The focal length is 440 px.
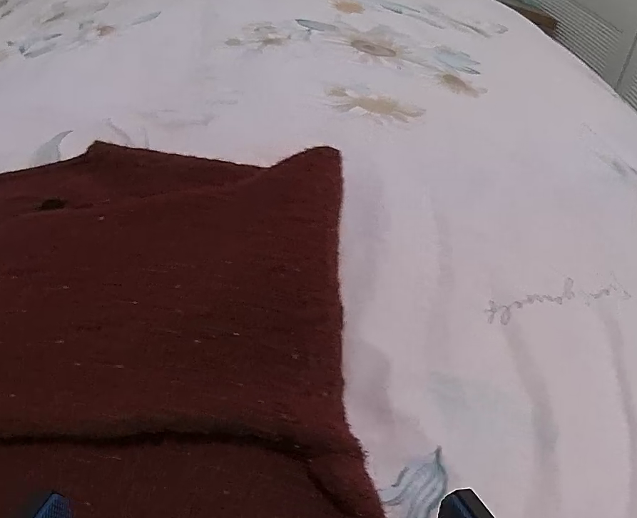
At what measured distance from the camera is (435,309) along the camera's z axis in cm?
24.2

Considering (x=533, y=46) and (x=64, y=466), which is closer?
(x=64, y=466)

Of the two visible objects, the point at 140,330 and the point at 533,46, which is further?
the point at 533,46

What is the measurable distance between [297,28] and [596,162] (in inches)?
14.76

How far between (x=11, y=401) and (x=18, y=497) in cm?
4.8

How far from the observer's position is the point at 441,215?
0.958ft

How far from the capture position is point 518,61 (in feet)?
1.80

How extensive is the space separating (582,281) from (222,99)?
321mm

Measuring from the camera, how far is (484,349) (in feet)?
0.75

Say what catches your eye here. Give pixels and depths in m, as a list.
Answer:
- bed (516,219): 0.301 m
- dark red knitted sweater (125,362): 0.185 m

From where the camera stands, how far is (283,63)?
0.43 m

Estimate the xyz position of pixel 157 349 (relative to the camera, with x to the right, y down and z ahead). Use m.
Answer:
(-0.074, 0.040, 0.190)

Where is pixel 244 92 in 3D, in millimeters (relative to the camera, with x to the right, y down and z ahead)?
(-62, -154, 380)

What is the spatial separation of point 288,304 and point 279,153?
15.2 cm

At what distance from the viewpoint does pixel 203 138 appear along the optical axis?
32.8 cm

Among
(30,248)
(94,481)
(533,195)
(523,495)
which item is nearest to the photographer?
(94,481)

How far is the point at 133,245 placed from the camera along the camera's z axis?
230mm

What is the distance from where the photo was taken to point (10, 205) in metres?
0.26
